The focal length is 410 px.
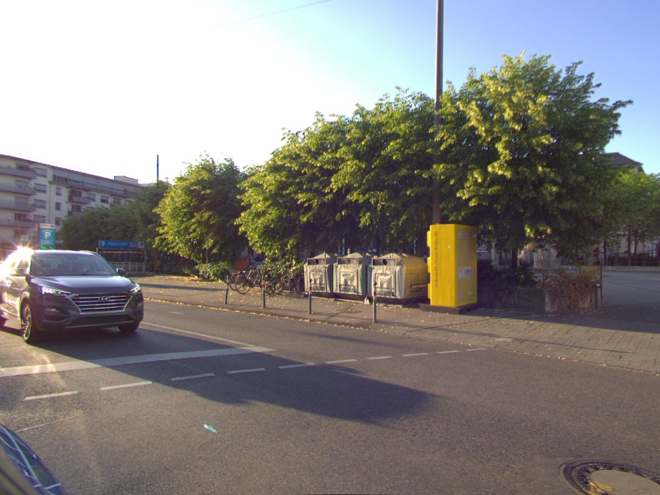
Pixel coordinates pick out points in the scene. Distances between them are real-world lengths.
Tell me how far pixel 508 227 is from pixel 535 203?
1.34 metres

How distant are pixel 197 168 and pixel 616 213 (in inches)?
916

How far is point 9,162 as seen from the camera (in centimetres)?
7189

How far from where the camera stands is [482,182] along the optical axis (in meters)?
10.8

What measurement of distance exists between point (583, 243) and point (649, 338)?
4717mm

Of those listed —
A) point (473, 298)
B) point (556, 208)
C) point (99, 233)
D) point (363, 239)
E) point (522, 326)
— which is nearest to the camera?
point (522, 326)

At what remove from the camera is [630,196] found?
1274cm

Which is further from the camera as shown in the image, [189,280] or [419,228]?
[189,280]

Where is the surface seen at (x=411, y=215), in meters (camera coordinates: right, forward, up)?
(3.12, 15.63, 1.19)

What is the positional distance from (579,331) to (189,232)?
24113 mm

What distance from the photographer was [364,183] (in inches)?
538

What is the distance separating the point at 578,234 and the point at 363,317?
6382 millimetres

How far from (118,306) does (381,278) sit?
24.6ft

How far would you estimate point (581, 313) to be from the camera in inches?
466

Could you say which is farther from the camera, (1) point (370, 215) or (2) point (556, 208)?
(1) point (370, 215)

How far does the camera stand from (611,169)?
10.5 metres

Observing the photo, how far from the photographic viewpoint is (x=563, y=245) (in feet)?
36.3

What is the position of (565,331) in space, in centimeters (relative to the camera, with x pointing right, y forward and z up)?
(529, 908, -184)

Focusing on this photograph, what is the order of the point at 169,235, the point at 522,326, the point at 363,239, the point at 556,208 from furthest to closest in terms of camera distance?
the point at 169,235, the point at 363,239, the point at 556,208, the point at 522,326

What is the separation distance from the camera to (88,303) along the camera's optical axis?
7.91 meters

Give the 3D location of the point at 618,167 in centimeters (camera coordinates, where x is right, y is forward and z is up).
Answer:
(749, 1040, 201)

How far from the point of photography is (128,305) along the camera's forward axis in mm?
8435

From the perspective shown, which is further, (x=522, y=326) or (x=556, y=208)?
(x=556, y=208)
